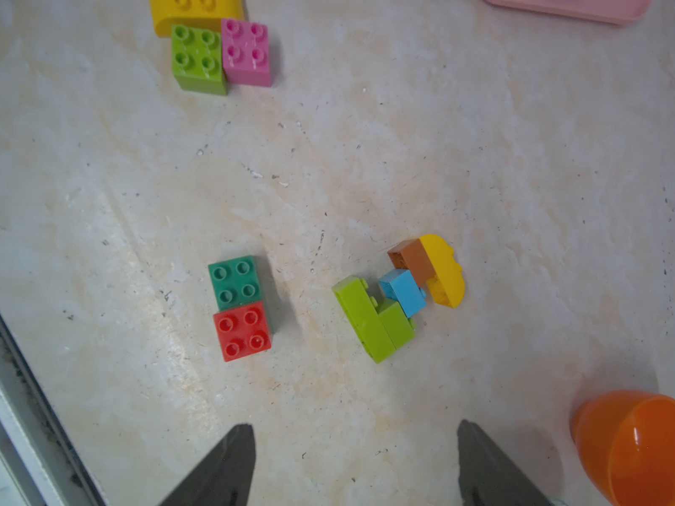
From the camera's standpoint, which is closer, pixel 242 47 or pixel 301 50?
pixel 242 47

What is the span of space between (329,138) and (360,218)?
67 mm

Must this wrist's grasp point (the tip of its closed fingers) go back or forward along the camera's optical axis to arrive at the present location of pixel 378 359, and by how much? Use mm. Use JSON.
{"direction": "forward", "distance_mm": 121}

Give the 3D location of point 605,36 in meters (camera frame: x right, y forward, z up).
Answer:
(0.276, 0.284, 0.208)

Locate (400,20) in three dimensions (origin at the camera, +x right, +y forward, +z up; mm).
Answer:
(56, 253, 187)

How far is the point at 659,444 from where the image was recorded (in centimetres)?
24.4

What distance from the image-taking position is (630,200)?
288mm

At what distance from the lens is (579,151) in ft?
0.91

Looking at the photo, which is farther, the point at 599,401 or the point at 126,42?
the point at 599,401

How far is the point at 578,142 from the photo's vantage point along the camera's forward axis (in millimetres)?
279

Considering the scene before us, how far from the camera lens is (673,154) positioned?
298mm

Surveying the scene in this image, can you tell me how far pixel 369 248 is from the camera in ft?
0.80

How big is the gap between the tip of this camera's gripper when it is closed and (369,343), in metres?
0.12

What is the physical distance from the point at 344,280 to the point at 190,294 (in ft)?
0.39

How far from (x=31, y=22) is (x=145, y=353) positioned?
0.22 meters

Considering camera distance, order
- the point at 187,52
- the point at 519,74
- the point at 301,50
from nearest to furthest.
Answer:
1. the point at 187,52
2. the point at 301,50
3. the point at 519,74

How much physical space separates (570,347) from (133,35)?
458 mm

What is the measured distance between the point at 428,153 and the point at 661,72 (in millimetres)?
294

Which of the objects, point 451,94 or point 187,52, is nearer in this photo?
point 187,52

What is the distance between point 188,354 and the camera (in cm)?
22.4

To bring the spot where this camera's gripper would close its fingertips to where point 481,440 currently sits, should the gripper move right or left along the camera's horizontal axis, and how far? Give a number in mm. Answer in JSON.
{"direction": "right", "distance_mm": 33}

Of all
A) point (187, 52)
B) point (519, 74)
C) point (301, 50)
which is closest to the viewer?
point (187, 52)

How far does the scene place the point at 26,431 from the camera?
208 mm

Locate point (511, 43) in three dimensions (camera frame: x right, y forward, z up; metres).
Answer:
(0.166, 0.268, 0.185)

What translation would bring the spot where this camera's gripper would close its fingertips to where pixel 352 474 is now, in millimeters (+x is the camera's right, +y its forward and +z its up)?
(6, 147, -126)

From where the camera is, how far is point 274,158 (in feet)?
0.77

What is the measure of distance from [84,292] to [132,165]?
91mm
